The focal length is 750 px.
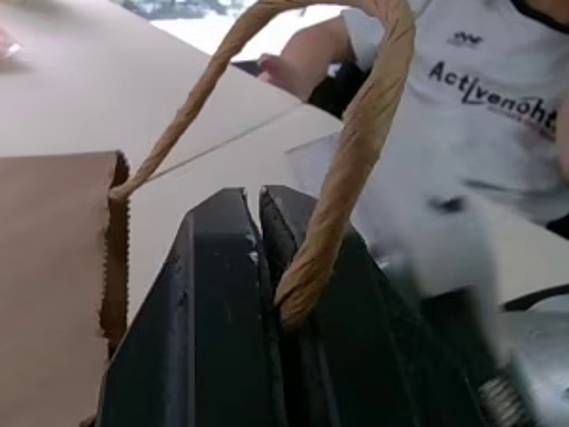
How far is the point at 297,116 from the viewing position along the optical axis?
72.6 cm

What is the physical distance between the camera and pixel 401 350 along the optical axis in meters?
0.066

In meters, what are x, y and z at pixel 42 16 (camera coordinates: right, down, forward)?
(-0.231, -0.190, 0.694)

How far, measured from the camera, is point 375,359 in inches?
2.49

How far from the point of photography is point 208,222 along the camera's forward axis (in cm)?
8.0

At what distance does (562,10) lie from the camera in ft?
3.450

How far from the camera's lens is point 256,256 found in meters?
0.074

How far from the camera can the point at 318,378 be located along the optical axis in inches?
2.42

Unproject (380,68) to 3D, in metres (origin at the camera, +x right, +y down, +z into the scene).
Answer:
(0.009, -0.013, 0.071)

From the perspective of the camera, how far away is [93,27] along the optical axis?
722mm

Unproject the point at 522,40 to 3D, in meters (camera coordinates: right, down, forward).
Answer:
(0.321, -0.237, 1.067)

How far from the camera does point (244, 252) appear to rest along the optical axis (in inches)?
2.91
